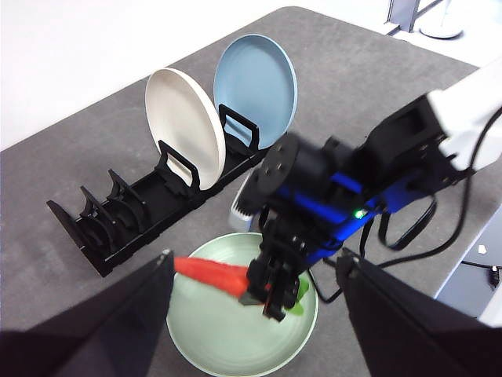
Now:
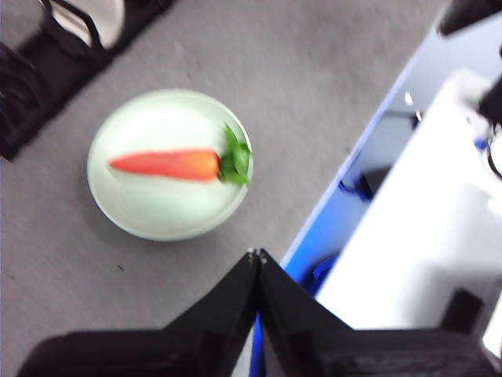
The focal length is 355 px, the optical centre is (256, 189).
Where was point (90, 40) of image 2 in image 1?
[191, 183]
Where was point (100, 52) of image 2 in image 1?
[197, 193]
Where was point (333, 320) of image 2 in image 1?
on the gripper
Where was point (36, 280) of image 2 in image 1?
out of view
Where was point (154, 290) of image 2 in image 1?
out of view
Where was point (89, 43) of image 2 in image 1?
[189, 185]
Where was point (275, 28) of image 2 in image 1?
hidden
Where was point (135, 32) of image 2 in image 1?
[227, 179]
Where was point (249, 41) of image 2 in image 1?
hidden
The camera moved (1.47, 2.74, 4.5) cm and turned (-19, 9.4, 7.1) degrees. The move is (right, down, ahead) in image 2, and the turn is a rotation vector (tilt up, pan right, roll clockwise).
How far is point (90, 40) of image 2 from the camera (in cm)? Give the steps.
Match in image 1: (191, 183)
Lens distortion: small
With the camera's turn undone = (191, 183) rotated by (19, -9.4, -7.1) degrees = (114, 70)
Disparity in y = 70 - 40 = 30 px
Pixels from centre = 70 - 189 = -119 px
Depth = (focal length · move down - pixels from centre · move ahead) / disparity = (355 · 2.74 - (-119) · 4.5) / 30 = (972.7 - (-535.5)) / 30 = 1508.2 / 30 = 50.3 cm
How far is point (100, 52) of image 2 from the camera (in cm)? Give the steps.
Match in image 1: (197, 193)
Lens distortion: small
With the camera's turn undone = (197, 193) rotated by (19, -9.4, -7.1) degrees = (123, 81)
Disparity in y = 81 - 52 = 29 px
Pixels from centre = 81 - 189 = -108 px
Depth = (focal length · move down - pixels from centre · move ahead) / disparity = (355 · 2.74 - (-108) · 4.5) / 29 = (972.7 - (-486)) / 29 = 1458.7 / 29 = 50.3 cm
